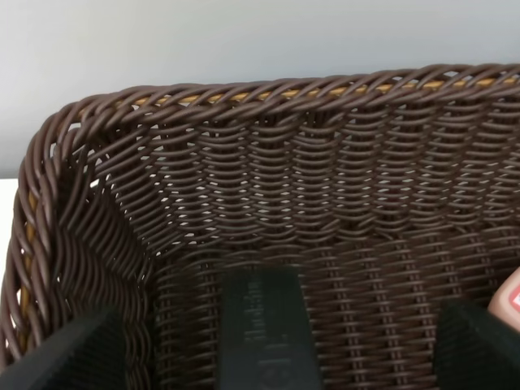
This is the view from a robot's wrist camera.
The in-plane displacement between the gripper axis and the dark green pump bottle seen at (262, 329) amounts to 0 cm to the left and 3 cm down.
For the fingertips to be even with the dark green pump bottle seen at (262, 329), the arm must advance 4 cm.
